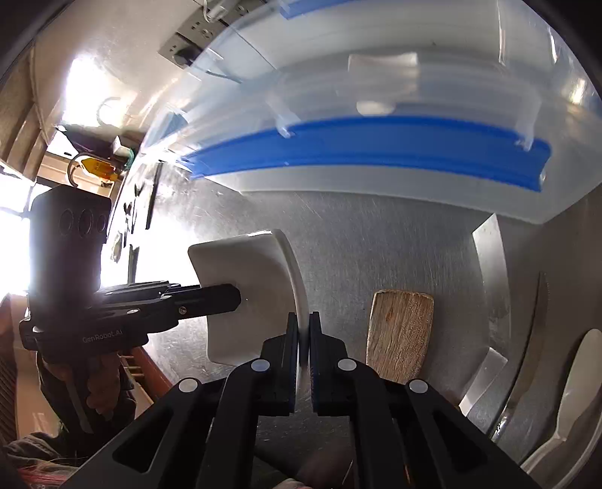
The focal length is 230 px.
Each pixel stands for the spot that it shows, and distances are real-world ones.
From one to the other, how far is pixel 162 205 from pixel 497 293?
55.3 centimetres

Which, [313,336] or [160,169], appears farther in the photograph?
[160,169]

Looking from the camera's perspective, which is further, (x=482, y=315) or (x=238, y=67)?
(x=238, y=67)

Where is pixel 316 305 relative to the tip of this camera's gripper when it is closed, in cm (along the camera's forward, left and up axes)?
(6.6, -1.0, -0.1)

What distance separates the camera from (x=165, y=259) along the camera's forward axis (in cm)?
36.9

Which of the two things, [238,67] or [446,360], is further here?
[238,67]

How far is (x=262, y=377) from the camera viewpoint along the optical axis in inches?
2.81

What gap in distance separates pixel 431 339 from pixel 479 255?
0.070 m

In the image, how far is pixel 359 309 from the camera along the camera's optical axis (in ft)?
0.572

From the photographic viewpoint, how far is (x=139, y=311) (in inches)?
4.66

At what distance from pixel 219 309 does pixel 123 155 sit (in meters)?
1.176

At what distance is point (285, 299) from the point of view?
14.0 cm

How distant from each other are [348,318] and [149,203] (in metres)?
0.544

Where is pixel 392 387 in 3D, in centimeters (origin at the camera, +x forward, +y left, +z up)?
(6.8, -3.1, -4.4)

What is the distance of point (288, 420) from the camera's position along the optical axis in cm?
18.7

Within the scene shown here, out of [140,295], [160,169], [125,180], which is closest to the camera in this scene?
[140,295]

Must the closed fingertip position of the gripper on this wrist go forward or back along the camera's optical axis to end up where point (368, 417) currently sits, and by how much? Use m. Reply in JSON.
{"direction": "back", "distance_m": 0.077}

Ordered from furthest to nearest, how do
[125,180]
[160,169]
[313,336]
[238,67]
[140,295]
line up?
[125,180], [160,169], [238,67], [140,295], [313,336]

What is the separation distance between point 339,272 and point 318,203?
0.227 feet

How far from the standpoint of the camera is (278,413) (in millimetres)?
63

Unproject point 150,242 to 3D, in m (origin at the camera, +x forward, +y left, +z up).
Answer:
(0.428, 0.334, 0.040)

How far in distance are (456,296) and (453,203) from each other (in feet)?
0.226

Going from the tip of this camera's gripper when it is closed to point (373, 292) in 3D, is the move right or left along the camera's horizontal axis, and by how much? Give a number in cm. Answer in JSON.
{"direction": "right", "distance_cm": 5.3}

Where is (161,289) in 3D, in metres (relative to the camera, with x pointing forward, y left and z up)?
(0.151, 0.106, -0.022)

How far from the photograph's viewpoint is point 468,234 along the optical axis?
0.137 metres

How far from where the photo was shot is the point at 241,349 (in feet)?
0.500

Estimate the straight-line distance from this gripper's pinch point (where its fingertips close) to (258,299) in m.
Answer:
0.038
